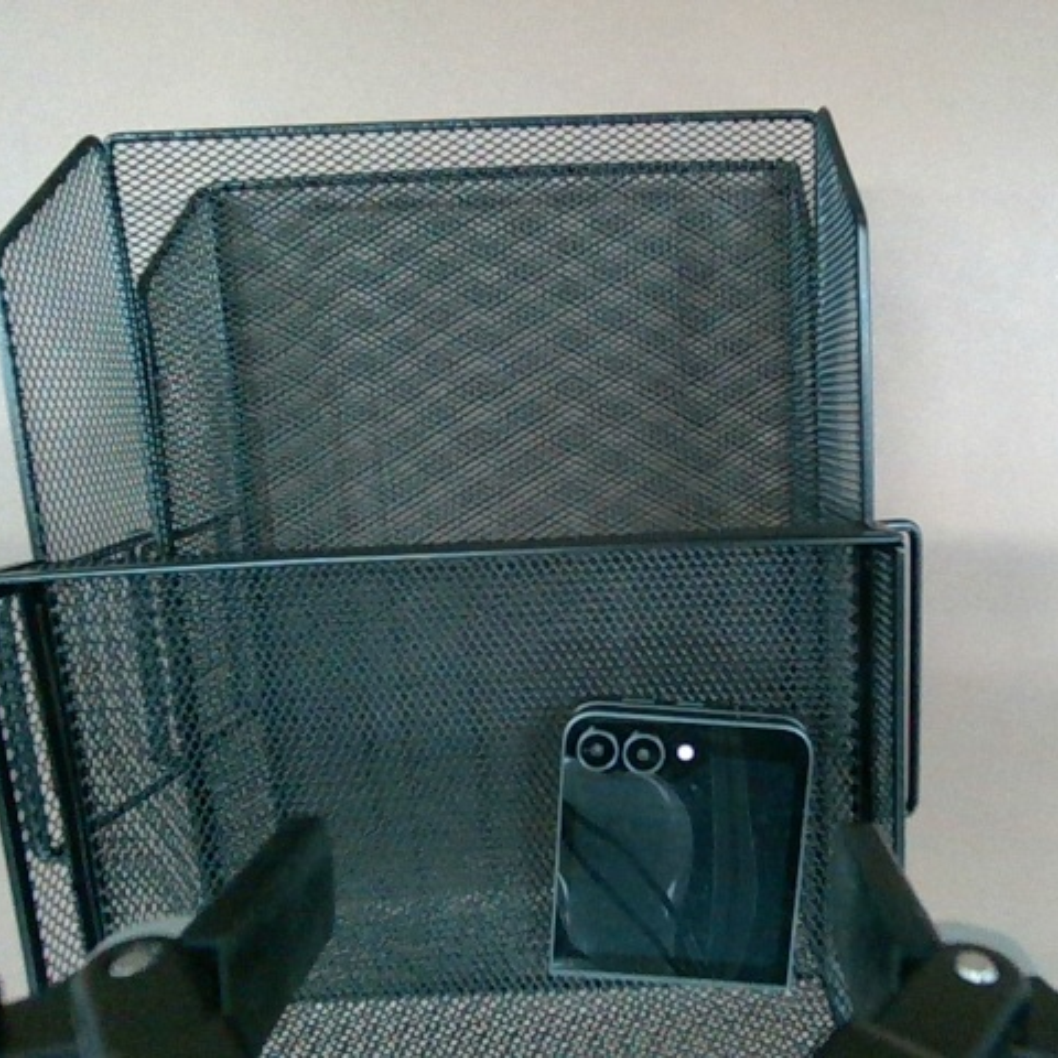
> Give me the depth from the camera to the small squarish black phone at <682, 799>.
24.4 centimeters
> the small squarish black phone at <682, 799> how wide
7.1 centimeters
